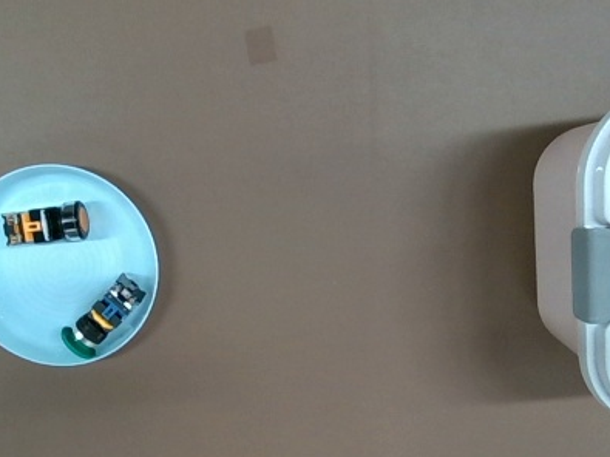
In this picture, how far from the camera is the spot at (118,153) in centimetres? Roughly is fine. Return JSON.
Answer:
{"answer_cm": 53}
depth from camera for the spot at (266,368)
(in centimetres) Roughly is fine. Return JSON.
Answer:
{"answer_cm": 56}
The spot at (338,414) is how far from the spot at (266,368) in centimetres? Roughly is fine. Return JSON.
Answer:
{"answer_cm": 8}
From this vantage point, how far off is the spot at (447,133) in centimetres? Roughly is fine. Return JSON.
Answer:
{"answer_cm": 55}
